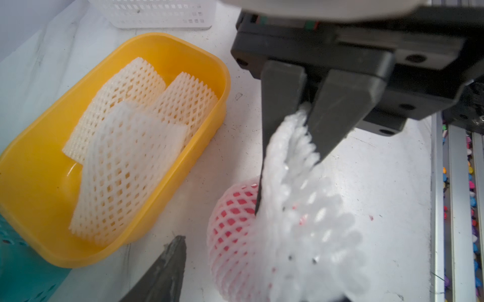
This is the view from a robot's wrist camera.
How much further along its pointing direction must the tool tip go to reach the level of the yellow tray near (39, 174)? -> 9.8 cm
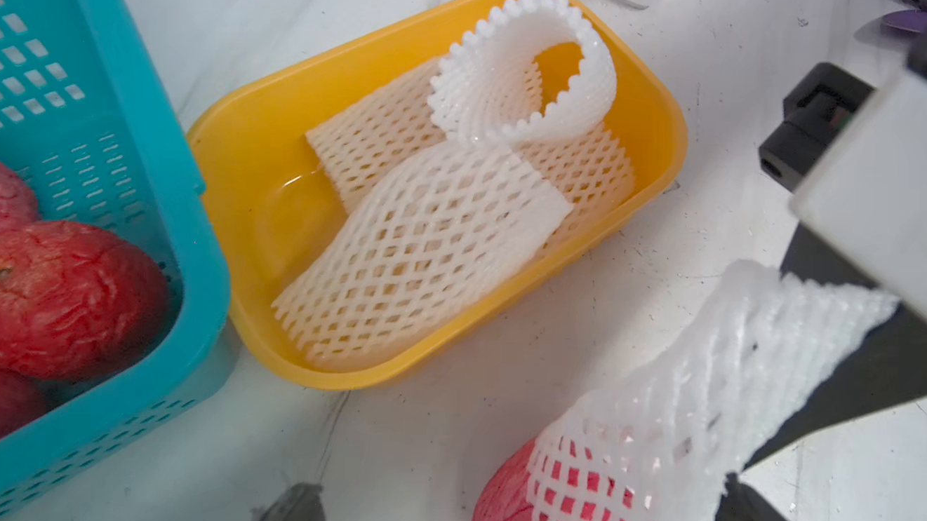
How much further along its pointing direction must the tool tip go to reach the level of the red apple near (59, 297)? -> 10.2 cm
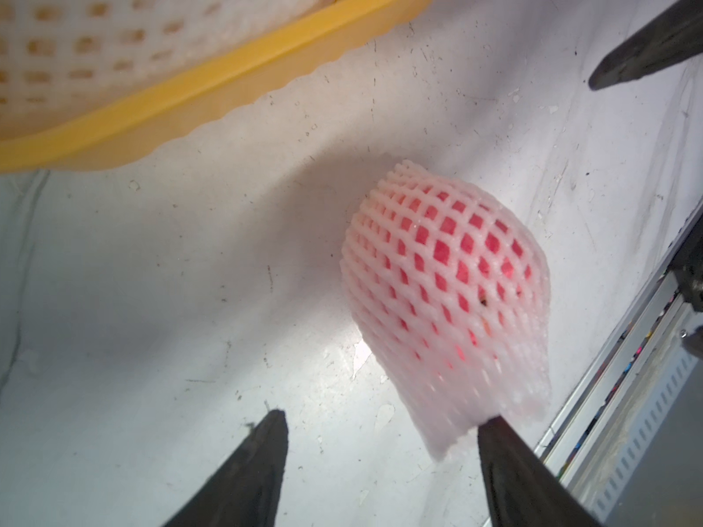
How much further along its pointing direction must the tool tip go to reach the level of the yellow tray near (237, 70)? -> 3.4 cm
